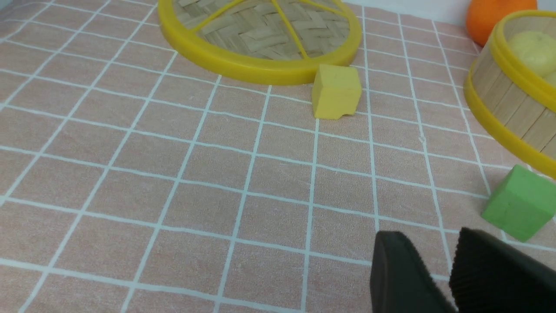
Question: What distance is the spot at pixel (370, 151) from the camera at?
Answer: 0.329 metres

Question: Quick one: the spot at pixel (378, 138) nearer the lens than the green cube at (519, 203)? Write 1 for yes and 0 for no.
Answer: 0

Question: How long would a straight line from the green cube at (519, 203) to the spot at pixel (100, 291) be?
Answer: 0.274 metres

